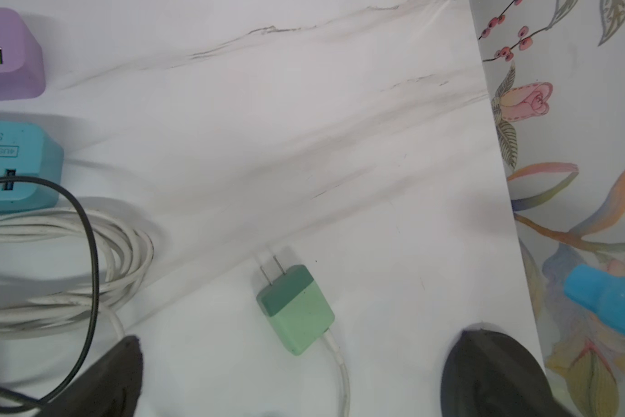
Give me the depth of the green charger located at column 294, row 311.
[A] 90.2 centimeters [B] 44.3 centimeters [C] 21.7 centimeters
C
